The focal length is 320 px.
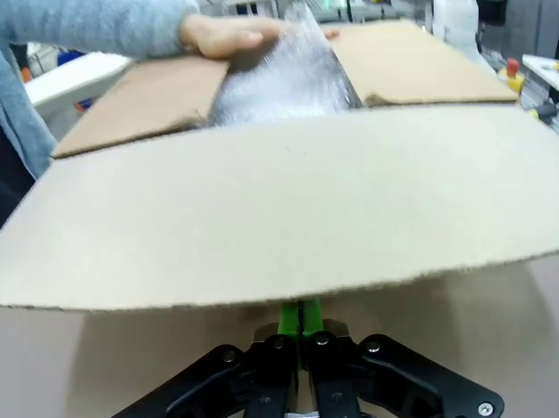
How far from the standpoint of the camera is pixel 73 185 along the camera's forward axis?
156 mm

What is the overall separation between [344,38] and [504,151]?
9.78 inches

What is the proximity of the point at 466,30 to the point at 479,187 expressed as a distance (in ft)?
2.239

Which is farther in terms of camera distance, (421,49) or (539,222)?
(421,49)

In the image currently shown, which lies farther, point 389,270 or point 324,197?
point 324,197

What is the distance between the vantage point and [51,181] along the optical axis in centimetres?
16.7

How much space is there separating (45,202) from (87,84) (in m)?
0.947

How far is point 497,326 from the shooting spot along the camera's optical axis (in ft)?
0.570

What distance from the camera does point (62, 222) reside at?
13.0 cm

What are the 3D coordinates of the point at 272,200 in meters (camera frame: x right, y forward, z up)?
(-0.002, 0.121, 0.003)

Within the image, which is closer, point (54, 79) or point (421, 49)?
point (421, 49)

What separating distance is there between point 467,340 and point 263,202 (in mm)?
164

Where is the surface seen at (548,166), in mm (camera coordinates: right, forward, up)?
(132, 118, 21)

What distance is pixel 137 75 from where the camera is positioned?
0.318 m

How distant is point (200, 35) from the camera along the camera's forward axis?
316 mm

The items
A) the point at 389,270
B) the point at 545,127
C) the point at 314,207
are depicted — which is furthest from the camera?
the point at 545,127

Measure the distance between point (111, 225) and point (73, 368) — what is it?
159mm

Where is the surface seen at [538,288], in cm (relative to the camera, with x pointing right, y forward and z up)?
(19.7, 18.4, -6.0)

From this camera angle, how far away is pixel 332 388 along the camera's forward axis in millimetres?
83

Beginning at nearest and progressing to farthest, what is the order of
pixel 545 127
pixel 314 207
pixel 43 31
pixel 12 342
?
pixel 314 207 < pixel 545 127 < pixel 12 342 < pixel 43 31

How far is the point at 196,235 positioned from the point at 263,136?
72mm

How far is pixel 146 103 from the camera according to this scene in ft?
0.780

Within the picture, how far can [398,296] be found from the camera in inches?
8.18
